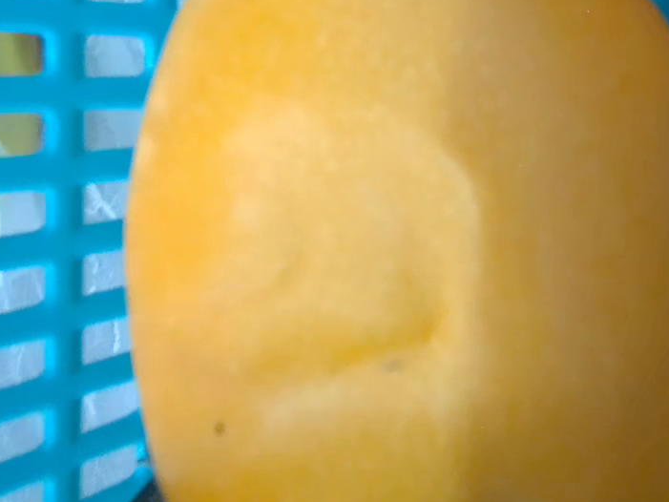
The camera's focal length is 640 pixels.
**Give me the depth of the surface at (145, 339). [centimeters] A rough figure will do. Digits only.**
8

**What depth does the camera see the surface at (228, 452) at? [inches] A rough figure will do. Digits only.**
3

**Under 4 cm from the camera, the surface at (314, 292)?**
Nope

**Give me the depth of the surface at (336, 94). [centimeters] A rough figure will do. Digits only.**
6

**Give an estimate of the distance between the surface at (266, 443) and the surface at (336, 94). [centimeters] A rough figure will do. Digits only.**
3

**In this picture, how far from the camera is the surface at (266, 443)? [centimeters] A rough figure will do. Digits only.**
7

